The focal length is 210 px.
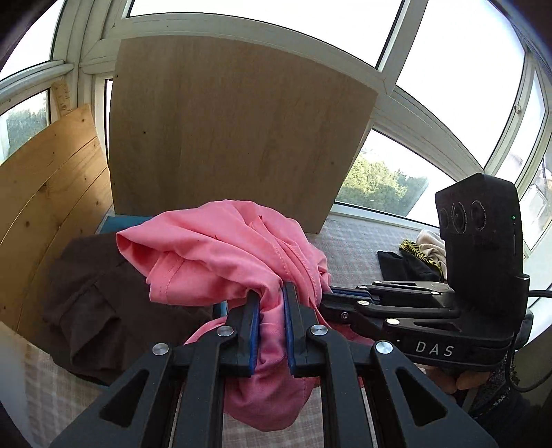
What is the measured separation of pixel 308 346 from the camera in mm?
69

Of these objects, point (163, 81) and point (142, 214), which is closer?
point (163, 81)

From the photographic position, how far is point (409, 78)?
16.59 inches

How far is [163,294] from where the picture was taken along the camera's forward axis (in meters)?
0.106

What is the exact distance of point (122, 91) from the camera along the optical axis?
0.856ft

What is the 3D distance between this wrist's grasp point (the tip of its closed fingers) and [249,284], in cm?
3.2

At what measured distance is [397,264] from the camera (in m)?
0.516

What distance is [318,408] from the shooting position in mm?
241

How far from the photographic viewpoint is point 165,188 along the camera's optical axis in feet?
1.383

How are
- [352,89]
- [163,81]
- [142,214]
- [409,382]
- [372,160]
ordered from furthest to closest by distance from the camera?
1. [372,160]
2. [142,214]
3. [352,89]
4. [163,81]
5. [409,382]

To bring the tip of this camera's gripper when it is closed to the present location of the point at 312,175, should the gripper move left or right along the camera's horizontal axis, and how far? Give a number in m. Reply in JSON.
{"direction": "right", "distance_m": 0.093}

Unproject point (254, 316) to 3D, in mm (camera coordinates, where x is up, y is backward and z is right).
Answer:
(-36, -86, -8)

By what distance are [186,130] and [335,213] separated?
0.490m

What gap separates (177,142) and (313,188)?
32.6 centimetres

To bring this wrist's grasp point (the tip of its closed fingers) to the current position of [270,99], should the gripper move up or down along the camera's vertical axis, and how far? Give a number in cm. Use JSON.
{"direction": "up", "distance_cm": 28.8}

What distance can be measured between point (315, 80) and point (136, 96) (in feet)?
1.157

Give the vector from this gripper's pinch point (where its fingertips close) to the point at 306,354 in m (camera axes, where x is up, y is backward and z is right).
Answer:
(-0.009, 0.065, 0.012)

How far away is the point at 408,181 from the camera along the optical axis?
0.786 metres

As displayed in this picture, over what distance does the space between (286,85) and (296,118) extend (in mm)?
72

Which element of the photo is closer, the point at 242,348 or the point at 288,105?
the point at 242,348

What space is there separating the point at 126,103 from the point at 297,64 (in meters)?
0.341

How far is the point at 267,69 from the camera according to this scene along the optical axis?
0.306 m

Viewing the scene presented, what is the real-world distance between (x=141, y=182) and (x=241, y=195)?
0.773 ft

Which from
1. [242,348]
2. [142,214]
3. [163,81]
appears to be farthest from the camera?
[142,214]

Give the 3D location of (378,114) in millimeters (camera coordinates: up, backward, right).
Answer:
(321, -457, 288)

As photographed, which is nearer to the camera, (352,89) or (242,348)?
(242,348)

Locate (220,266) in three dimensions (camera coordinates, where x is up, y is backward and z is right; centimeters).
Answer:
(-1.7, -10.3, -2.6)
